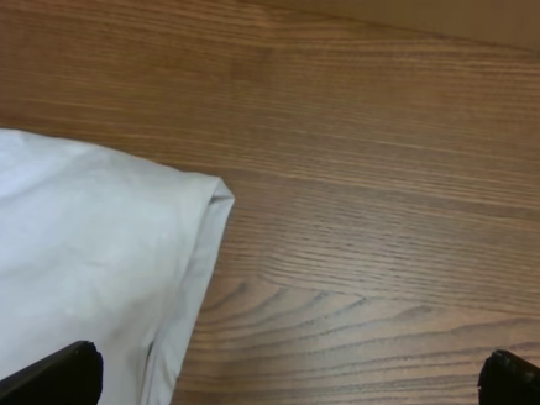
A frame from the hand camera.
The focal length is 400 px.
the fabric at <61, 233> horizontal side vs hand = left
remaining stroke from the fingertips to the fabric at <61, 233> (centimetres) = 15.8
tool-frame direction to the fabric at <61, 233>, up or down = down
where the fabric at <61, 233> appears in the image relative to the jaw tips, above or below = above
